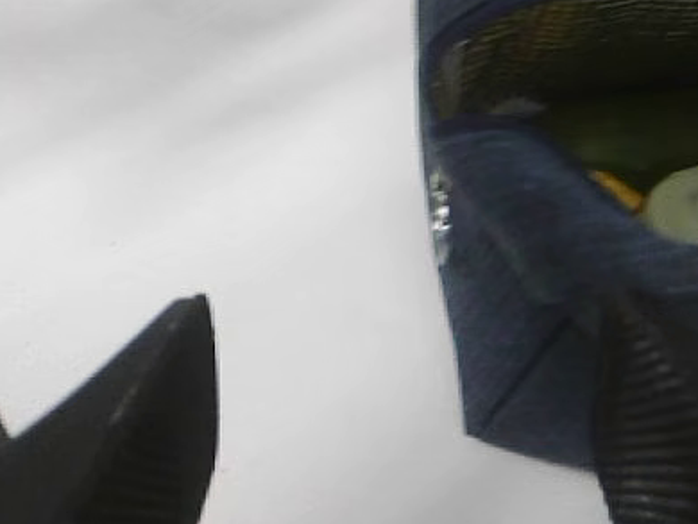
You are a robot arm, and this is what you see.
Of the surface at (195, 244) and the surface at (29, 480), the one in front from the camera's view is the surface at (29, 480).
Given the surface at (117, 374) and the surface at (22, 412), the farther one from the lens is the surface at (22, 412).
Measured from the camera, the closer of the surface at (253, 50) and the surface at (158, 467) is the surface at (158, 467).
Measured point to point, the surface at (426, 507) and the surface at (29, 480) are twenty-two centimetres apart.
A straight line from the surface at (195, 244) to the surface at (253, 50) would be twelve centimetres long.
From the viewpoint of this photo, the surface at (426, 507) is twenty-nine centimetres away.
